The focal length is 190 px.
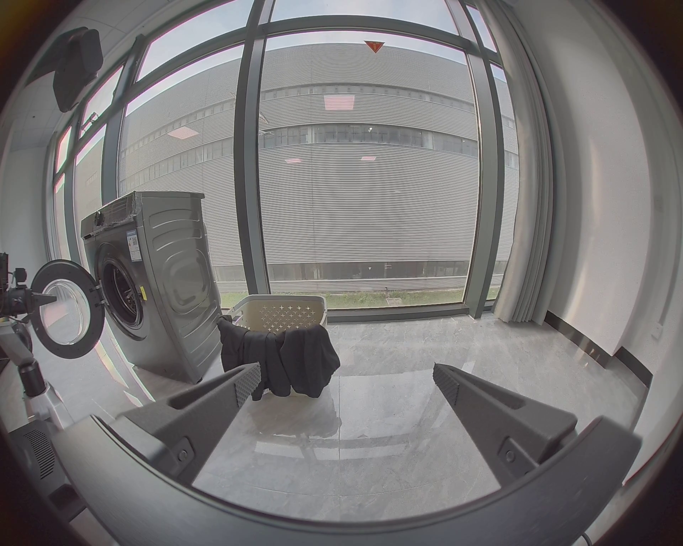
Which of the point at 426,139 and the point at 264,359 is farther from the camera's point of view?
the point at 426,139

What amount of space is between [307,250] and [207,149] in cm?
94.6

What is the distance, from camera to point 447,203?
3.453ft

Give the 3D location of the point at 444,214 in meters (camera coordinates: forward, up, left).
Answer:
(1.078, 0.376, -0.659)

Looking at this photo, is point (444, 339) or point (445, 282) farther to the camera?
point (445, 282)

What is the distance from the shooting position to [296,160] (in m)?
0.951

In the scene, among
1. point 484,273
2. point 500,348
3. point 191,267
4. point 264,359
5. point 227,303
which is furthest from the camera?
point 227,303

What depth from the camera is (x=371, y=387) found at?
0.720 m

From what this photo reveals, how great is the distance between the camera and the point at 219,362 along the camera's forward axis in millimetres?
816

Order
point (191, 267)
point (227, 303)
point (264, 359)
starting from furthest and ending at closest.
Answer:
point (227, 303), point (191, 267), point (264, 359)

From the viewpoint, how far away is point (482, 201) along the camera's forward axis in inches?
39.98

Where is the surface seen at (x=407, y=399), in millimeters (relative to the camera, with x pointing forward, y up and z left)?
(646, -521, -266)

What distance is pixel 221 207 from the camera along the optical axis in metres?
1.004

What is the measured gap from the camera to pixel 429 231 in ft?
3.649

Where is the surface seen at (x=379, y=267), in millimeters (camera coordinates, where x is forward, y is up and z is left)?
(1188, 30, -236)

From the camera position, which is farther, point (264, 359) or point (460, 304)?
point (460, 304)

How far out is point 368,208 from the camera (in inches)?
41.75

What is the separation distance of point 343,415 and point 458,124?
5.572 feet

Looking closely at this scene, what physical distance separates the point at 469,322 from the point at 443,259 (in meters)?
0.487

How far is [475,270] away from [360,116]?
1254mm

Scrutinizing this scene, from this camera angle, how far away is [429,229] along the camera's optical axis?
110.9 centimetres

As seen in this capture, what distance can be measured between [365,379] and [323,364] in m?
0.330

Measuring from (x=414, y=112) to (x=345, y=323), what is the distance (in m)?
1.416
